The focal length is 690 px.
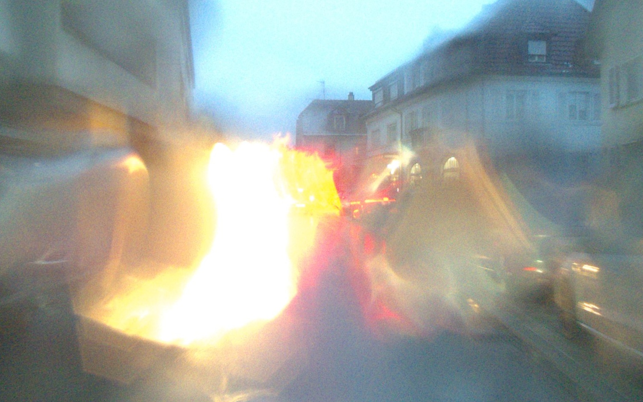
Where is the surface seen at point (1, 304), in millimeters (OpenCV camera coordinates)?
(-4381, 1352, 9529)

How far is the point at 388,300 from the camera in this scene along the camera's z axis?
370 inches

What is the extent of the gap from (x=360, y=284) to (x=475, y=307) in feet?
7.63

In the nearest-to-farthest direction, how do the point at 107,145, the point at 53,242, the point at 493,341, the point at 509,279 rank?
the point at 493,341 → the point at 509,279 → the point at 53,242 → the point at 107,145

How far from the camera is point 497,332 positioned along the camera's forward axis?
24.8 feet

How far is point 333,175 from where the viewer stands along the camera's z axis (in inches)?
2754

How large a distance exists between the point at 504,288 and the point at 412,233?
10316mm

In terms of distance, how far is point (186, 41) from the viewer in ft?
126

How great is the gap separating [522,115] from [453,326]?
32.1 metres

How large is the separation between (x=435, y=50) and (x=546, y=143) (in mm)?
8666

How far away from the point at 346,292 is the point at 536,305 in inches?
101

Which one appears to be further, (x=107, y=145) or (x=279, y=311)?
(x=107, y=145)

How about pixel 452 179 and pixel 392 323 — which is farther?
pixel 452 179

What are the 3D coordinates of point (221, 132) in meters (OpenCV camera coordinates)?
(-9.31, -6.12, 64.16)

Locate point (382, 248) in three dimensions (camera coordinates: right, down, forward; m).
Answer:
(2.55, 1.91, 28.70)

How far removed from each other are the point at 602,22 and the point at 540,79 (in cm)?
1519

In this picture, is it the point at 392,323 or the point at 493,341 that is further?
the point at 392,323

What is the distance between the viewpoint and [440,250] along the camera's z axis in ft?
64.6

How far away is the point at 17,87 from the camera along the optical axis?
1573cm

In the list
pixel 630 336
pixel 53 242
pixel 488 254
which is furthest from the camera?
pixel 53 242

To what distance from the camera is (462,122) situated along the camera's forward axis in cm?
3809

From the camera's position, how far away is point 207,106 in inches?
2514

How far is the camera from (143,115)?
22943 millimetres
